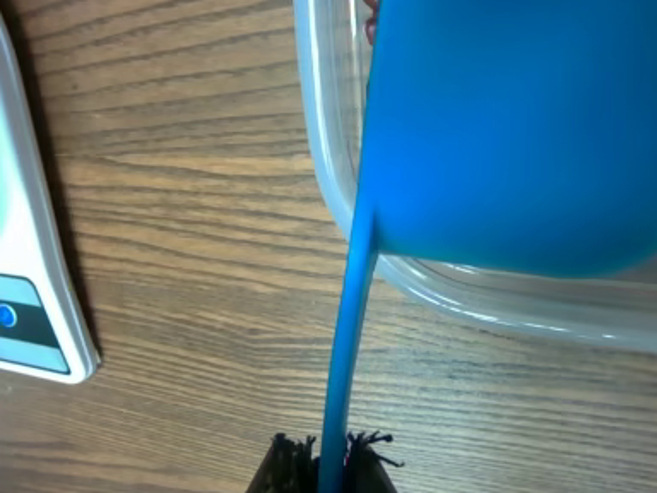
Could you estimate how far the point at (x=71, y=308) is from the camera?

Looks like 25.3 cm.

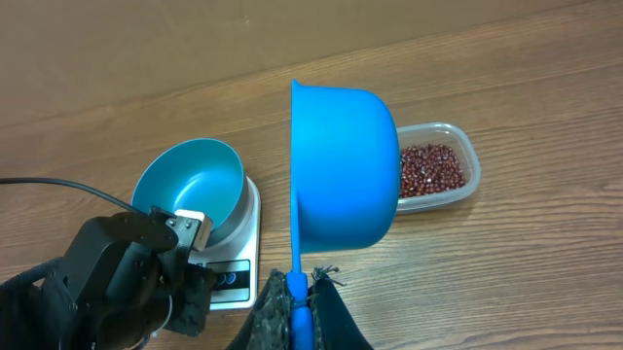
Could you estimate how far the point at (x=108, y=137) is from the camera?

Looks like 68.1 cm.

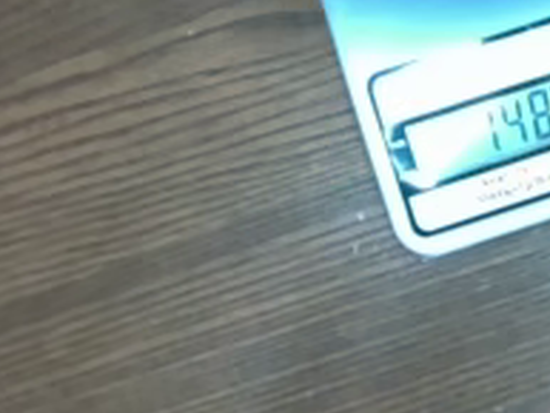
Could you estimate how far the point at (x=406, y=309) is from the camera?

Looks like 31.5 cm.

